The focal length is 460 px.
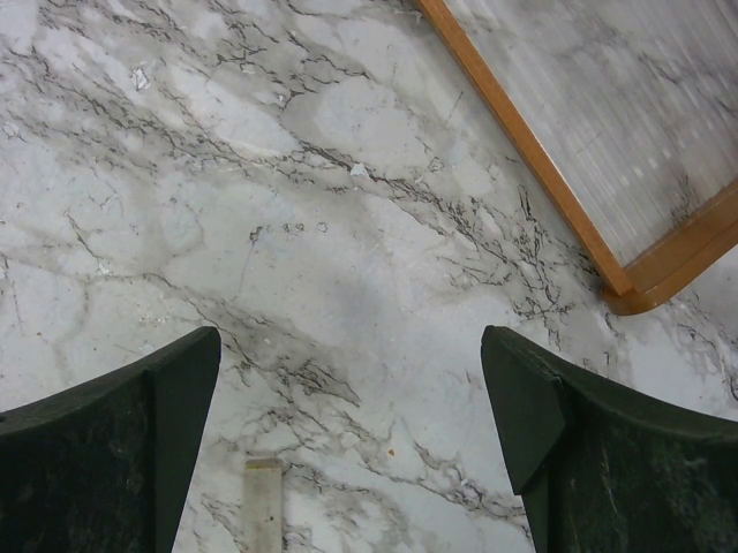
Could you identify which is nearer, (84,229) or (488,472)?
(84,229)

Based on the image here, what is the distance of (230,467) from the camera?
25.0cm

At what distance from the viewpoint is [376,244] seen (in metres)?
0.25

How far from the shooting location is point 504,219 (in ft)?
0.85

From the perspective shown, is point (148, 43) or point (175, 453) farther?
point (148, 43)

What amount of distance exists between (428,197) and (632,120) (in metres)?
0.13

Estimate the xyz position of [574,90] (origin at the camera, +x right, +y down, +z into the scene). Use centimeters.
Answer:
(11.8, -10.9, 26.1)

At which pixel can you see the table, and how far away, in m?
(231, 173), 0.242 m

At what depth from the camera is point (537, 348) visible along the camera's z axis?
12.0 cm

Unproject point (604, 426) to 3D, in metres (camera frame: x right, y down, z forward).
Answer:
(0.039, 0.025, 0.076)

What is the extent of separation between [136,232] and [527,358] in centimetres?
21.0

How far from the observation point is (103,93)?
0.23 m

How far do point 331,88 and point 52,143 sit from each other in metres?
0.15

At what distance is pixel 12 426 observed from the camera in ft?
0.23

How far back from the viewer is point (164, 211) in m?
0.24

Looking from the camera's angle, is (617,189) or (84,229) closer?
(84,229)

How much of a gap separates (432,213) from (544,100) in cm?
9.3

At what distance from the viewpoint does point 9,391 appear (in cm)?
23.5
